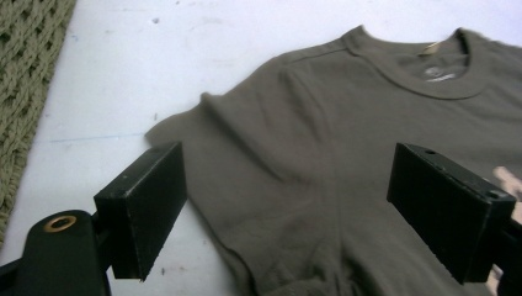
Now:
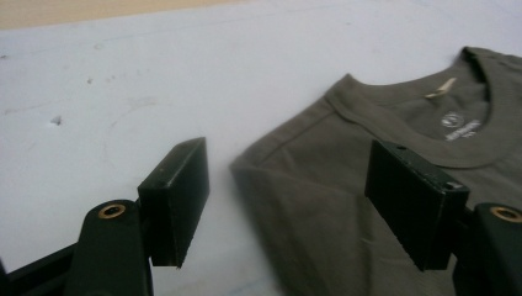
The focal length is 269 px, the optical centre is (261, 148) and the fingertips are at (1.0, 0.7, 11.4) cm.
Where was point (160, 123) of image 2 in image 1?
[223, 34]
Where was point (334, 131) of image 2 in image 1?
[343, 57]
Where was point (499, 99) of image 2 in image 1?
[475, 65]
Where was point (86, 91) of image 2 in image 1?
[175, 8]
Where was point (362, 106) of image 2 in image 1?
[367, 47]
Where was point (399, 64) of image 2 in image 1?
[402, 32]
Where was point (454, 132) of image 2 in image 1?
[434, 79]
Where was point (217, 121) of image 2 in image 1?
[262, 38]
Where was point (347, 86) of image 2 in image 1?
[359, 33]
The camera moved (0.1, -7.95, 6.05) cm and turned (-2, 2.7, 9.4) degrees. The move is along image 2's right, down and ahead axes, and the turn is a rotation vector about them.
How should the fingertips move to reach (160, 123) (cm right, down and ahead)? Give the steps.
In image 1: (223, 34)
Lens distortion: small
Without the rotation = (223, 34) rotated by (2, -2.7, -9.4) degrees = (190, 31)
Shift in y = 31 − 123 = -92 px
Pixels from centre = 31 − 148 = -117 px
Depth = (focal length × move down − pixels from centre × move ahead) / shift = (269 × (-7.95) − (-117) × 6.05) / (-92) = (-2138.55 − (-707.85)) / (-92) = -1430.7 / (-92) = 15.6 cm
Right of the camera = (x − centre x) × depth / focal length = (160 − 261) × 15.6 / 269 = -5.9 cm
Down from the camera = (y − centre y) × depth / focal length = (123 − 148) × 15.6 / 269 = -1.4 cm
From the fingertips = (right, down, depth) − fingertips = (-5.9, -1.4, 15.6) − (1.0, 0.7, 11.4) = (-6.9, -2.1, 4.2) cm
Is that point where the fingertips would close? no
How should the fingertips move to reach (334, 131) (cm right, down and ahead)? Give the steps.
In image 1: (343, 57)
Lens distortion: small
Without the rotation = (343, 57) rotated by (2, -2.7, -9.4) degrees = (314, 36)
Shift in y = 36 − 131 = -95 px
Pixels from centre = 36 − 148 = -112 px
Depth = (focal length × move down − pixels from centre × move ahead) / shift = (269 × (-7.95) − (-112) × 6.05) / (-95) = (-2138.55 − (-677.6)) / (-95) = -1460.95 / (-95) = 15.4 cm
Right of the camera = (x − centre x) × depth / focal length = (334 − 261) × 15.4 / 269 = 4.2 cm
Down from the camera = (y − centre y) × depth / focal length = (131 − 148) × 15.4 / 269 = -1.0 cm
From the fingertips = (right, down, depth) − fingertips = (4.2, -1.0, 15.4) − (1.0, 0.7, 11.4) = (3.2, -1.7, 4.0) cm
Is that point where the fingertips would close? no
